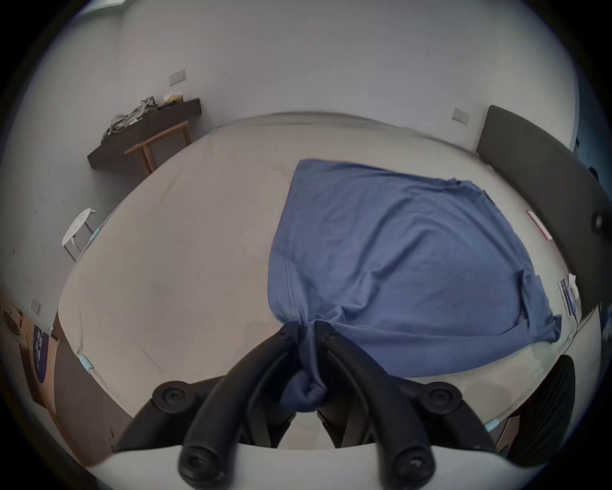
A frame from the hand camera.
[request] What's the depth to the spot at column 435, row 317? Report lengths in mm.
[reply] 176 mm
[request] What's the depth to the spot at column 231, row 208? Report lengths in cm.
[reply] 33.0 cm
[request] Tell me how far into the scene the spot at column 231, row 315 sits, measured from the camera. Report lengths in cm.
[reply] 19.7 cm
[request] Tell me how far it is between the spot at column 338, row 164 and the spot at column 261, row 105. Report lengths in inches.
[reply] 40.7 in
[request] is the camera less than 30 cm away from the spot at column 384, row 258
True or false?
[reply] true
